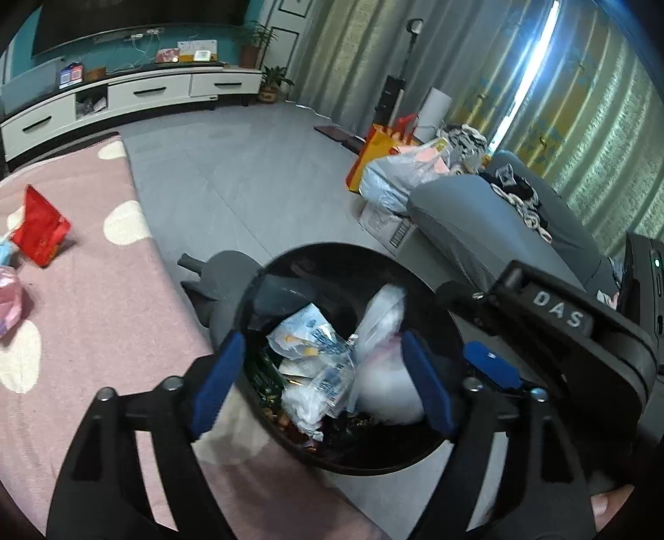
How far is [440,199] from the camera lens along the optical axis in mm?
583

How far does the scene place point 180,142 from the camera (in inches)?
43.44

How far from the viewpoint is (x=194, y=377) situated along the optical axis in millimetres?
74

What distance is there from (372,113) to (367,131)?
16.5cm

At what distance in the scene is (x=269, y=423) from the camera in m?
0.130

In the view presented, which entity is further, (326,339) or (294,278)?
(326,339)

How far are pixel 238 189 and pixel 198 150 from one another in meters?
0.420

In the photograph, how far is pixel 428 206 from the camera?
576 millimetres

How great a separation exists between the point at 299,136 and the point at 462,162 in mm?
1058

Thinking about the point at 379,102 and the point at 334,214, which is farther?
the point at 379,102

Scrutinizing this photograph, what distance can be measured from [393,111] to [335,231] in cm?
109.4

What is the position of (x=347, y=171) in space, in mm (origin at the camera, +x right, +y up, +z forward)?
(141, 550, 1378)

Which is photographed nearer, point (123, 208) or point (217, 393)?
point (217, 393)

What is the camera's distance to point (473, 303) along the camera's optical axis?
4.50 inches

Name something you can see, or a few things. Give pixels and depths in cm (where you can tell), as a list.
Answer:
- white TV cabinet [124, 96]
- white plastic bag [382, 366]
- red packet [40, 226]
- pink bag [8, 303]
- pink dotted rug [103, 312]
- black round trash bin [340, 249]: 26.8 cm

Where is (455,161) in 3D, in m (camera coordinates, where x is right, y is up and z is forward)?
(0.610, 0.485, 0.979)

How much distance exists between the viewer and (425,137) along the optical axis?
132.0cm

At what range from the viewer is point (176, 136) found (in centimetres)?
114.4
